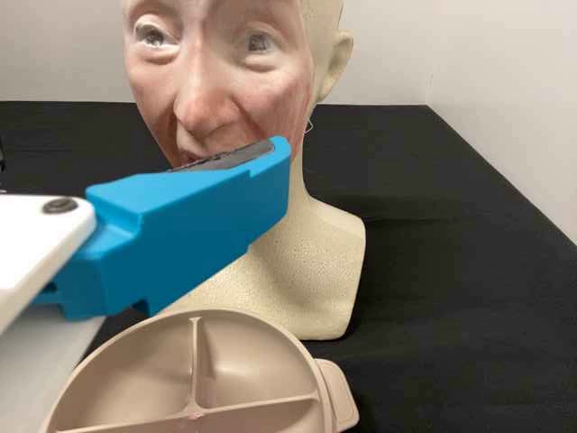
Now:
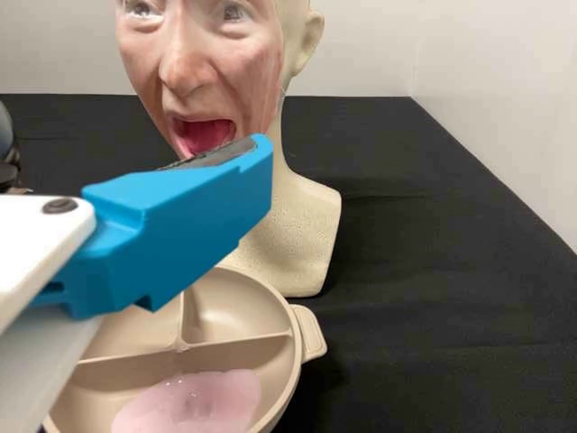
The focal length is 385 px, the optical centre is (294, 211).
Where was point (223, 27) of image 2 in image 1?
[247, 59]
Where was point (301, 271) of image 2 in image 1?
[323, 312]
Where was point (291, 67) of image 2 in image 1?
[318, 94]
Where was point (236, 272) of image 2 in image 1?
[253, 318]
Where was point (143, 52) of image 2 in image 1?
[156, 86]
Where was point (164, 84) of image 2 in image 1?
[180, 123]
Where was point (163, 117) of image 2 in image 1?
[177, 154]
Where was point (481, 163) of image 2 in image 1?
[507, 181]
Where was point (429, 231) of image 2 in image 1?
[458, 260]
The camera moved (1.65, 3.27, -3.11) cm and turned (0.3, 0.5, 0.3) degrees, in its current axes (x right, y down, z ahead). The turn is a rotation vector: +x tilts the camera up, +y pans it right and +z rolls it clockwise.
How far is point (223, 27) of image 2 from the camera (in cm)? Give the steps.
Match in image 1: (247, 59)
Lens distortion: small
Corrected for the turn = (247, 59) rotated by (-0.3, -0.5, -0.3) degrees = (243, 61)
Shift in y = 61 - 27 = 34 px
Pixels from centre = 61 - 211 = -150 px
Depth = (focal length * move down - pixels from centre * move ahead) / shift = (385 * 3.27 - (-150) * (-3.11)) / 34 = (1258.95 - 466.5) / 34 = 792.45 / 34 = 23.3 cm
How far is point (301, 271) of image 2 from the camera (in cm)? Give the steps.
Match in image 1: (323, 312)
Lens distortion: small
Corrected for the turn = (323, 312) rotated by (-0.3, -0.5, -0.3) degrees = (320, 314)
Shift in y = 314 - 271 = 43 px
Pixels from centre = 314 - 211 = 103 px
Depth = (focal length * move down - pixels from centre * move ahead) / shift = (385 * 3.27 - 103 * (-3.11)) / 43 = (1258.95 - (-320.33)) / 43 = 1579.28 / 43 = 36.7 cm
